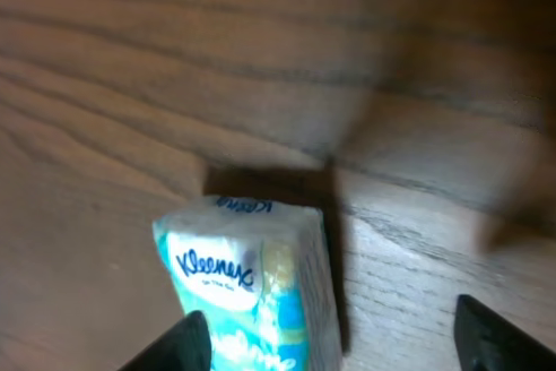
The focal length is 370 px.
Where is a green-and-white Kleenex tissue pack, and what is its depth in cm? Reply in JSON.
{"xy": [242, 246], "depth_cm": 10.2}
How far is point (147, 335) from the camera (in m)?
0.208
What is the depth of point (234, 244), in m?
0.103
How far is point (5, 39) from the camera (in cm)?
14.3
